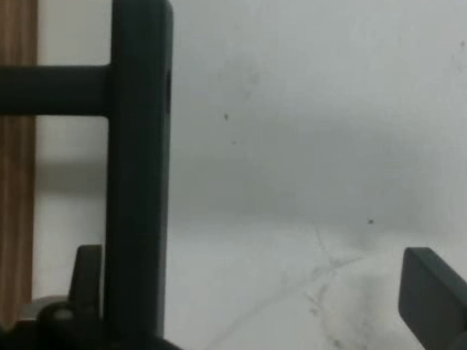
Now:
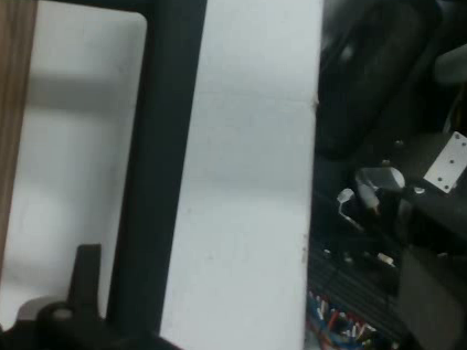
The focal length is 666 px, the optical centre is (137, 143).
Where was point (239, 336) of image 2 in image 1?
out of view
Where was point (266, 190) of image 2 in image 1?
out of view
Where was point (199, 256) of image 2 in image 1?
out of view
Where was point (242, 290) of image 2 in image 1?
out of view
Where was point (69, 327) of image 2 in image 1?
on the gripper
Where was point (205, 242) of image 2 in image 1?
out of view
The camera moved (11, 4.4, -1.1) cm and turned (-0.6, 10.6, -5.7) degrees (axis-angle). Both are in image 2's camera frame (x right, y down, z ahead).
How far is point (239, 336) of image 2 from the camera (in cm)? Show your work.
Match in image 1: out of view, so can't triangulate
Depth: about 25.1 cm
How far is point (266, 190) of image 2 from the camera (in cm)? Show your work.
Match in image 1: out of view, so can't triangulate
Depth: about 25.0 cm
